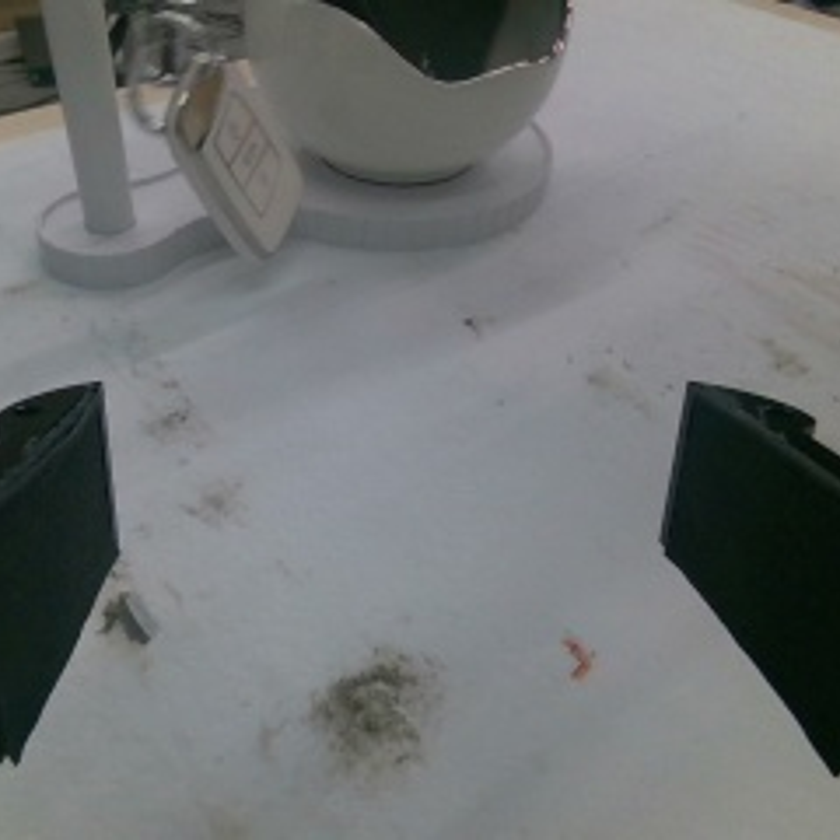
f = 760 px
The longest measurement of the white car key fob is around 3 inches.
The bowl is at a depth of 11 inches.
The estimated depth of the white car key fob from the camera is 11 inches.
